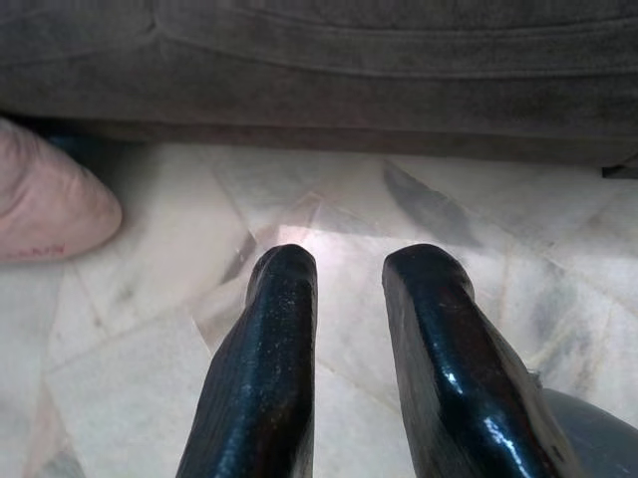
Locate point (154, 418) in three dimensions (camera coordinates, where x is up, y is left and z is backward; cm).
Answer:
(-31.3, 29.2, -69.1)

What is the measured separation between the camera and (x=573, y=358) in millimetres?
597

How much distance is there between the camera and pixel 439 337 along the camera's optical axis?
63 mm

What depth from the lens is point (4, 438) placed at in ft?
2.42

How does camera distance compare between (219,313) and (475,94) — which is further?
(219,313)

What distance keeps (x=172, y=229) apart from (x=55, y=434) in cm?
42.2

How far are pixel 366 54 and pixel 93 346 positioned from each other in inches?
27.98

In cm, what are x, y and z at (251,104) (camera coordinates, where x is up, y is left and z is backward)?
(14.3, 7.6, -43.0)

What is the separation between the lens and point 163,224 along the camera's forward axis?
0.78 meters

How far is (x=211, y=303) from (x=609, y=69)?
0.63 metres

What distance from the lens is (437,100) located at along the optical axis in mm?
374

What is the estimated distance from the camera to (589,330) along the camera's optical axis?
598 millimetres

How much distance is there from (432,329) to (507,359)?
0.039ft

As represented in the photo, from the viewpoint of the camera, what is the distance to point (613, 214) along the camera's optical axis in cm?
63.0

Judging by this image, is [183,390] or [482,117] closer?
[482,117]

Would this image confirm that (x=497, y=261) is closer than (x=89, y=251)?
Yes

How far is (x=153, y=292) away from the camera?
0.74m

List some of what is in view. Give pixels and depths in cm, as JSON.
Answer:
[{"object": "pale pink cushion", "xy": [45, 199], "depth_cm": 57.2}]
